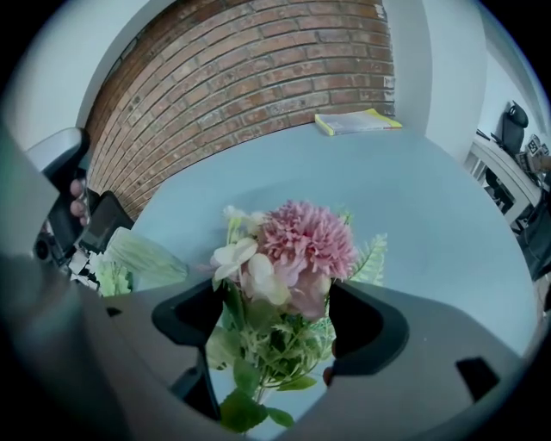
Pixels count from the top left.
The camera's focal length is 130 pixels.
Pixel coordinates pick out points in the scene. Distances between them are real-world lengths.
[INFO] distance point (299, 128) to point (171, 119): 56 cm
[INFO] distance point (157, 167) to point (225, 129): 49 cm
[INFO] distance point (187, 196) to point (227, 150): 29 cm
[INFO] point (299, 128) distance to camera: 44 cm
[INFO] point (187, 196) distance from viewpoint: 37 cm
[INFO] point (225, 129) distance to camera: 48 cm
